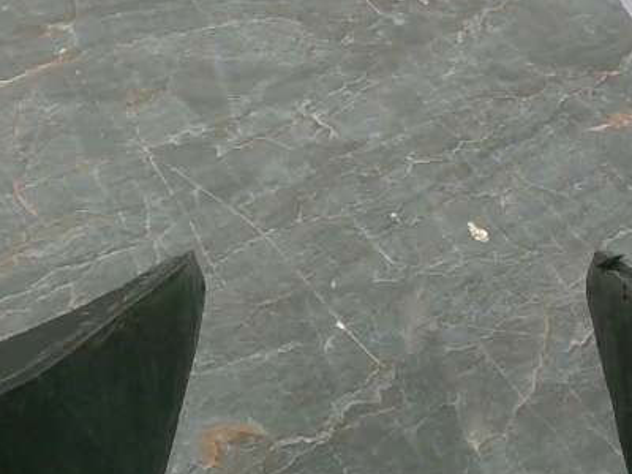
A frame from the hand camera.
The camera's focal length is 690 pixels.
Question: I want to know how far pixel (564,182) is from the camera. [cm]
Answer: 29 cm

Question: I want to know how far pixel (226,155) is from the camera. [cm]
Answer: 28 cm

Question: I want to know how far pixel (252,120) is from the camera. [cm]
Answer: 29 cm

